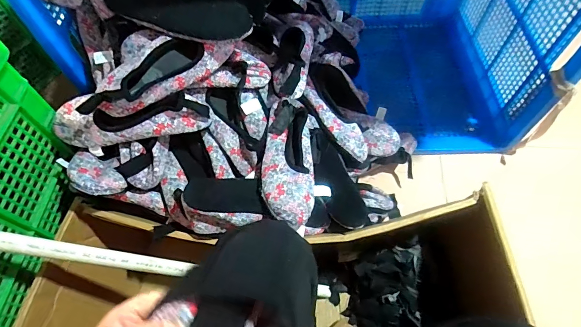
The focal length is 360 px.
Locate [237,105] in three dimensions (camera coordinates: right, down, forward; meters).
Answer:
(-0.098, -0.107, 0.658)

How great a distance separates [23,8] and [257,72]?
1.289ft

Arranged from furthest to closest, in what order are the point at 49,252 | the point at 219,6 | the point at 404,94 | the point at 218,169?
the point at 404,94 → the point at 218,169 → the point at 219,6 → the point at 49,252

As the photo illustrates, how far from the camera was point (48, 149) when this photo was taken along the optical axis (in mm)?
629

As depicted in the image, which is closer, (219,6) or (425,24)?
(219,6)

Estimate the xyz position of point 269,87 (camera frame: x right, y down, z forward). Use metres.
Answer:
(-0.046, -0.162, 0.762)

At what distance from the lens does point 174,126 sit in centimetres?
59.3

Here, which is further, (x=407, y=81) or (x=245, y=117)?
(x=407, y=81)

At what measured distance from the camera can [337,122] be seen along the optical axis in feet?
2.405

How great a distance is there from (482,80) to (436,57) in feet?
0.538

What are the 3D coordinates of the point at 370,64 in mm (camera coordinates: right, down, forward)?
(263, -325, 1167)

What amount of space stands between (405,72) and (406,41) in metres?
0.146

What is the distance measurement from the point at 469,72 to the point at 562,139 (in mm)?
965

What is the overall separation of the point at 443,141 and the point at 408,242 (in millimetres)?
369

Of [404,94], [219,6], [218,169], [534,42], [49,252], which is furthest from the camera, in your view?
[404,94]

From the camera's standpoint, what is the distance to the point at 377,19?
1230mm

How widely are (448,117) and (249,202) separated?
74.2cm

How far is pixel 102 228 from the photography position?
649mm

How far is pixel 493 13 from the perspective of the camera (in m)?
1.034

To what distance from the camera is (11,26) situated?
0.945 m

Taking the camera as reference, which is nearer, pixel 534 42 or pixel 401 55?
pixel 534 42

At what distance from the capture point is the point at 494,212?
591 millimetres

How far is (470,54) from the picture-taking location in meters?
1.184
